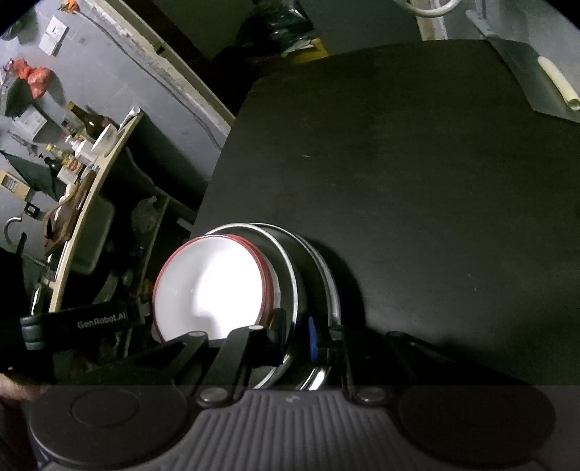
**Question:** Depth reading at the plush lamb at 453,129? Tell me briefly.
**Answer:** I can't find the plush lamb in this picture.

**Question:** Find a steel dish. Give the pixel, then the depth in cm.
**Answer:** 292,290, 15 cm

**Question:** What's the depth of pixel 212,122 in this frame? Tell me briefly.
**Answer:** It's roughly 84 cm from the lens.

